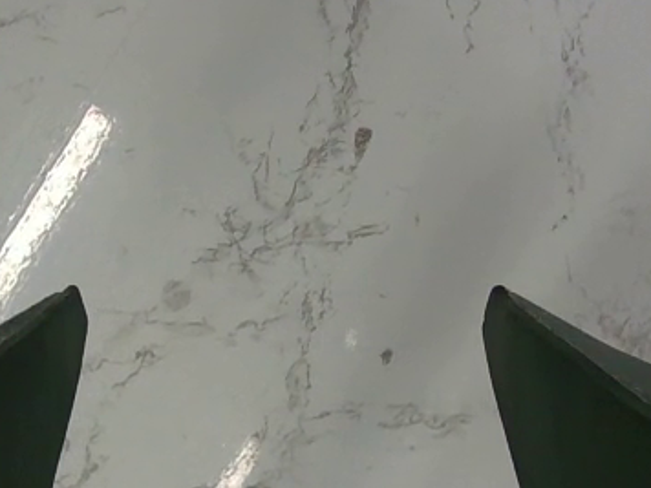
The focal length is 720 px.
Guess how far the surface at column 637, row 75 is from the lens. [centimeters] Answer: ~31.3 cm
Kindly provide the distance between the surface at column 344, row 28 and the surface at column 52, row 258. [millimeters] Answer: ~165 mm
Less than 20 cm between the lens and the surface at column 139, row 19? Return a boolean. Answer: false
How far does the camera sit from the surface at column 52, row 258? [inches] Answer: ~12.4 in
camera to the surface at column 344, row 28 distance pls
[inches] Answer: ~12.2 in
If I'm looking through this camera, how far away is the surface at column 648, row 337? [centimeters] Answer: ~32.1 cm
